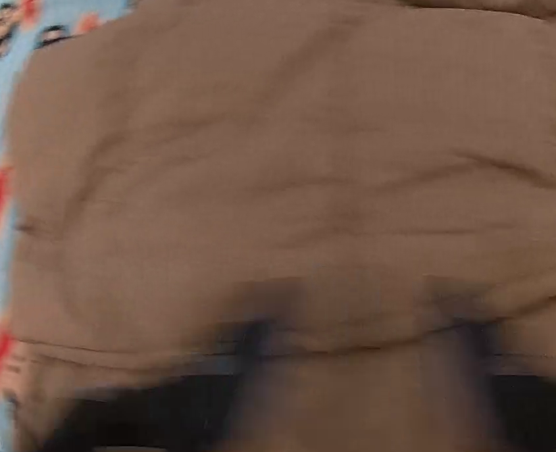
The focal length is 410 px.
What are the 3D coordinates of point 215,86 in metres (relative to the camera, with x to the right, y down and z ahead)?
(-0.029, -0.059, 0.168)

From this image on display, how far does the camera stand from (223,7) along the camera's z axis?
17.9cm

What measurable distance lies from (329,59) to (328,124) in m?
0.032

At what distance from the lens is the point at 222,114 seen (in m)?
0.166

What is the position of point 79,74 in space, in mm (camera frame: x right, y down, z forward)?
(-106, -73, 180)

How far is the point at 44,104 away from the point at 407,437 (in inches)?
8.97

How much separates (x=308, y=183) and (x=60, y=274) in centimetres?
12.2

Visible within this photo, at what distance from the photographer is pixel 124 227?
0.540 ft

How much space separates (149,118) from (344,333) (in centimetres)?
12.2

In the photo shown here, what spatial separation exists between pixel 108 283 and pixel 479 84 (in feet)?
0.588

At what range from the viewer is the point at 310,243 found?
5.96 inches

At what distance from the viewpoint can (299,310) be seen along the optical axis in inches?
5.87

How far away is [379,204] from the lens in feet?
0.488

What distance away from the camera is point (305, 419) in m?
0.140

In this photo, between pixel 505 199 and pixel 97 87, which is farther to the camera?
pixel 97 87

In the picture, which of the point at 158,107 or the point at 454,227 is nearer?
the point at 454,227

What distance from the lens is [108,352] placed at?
0.158 m

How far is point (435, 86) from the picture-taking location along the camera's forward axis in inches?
6.00

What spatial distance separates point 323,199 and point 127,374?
0.111 meters

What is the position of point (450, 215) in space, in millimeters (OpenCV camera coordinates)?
(64, -3, 142)
